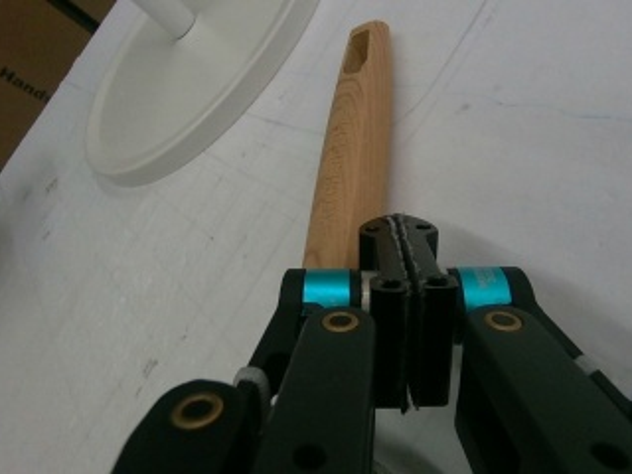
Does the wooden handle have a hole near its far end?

Yes, it does.

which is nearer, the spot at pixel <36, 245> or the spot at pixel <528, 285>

The spot at pixel <528, 285> is in front.

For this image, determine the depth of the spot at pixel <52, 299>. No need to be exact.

Somewhere near 10in.

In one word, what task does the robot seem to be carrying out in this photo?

Grasping

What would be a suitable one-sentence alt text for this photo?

A black gripper with teal bands is over a wooden handle on a white surface, near a round white base.

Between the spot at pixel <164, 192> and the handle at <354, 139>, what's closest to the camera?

the handle at <354, 139>

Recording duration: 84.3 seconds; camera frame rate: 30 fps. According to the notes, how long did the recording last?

84.3 seconds

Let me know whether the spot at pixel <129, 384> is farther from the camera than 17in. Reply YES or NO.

NO

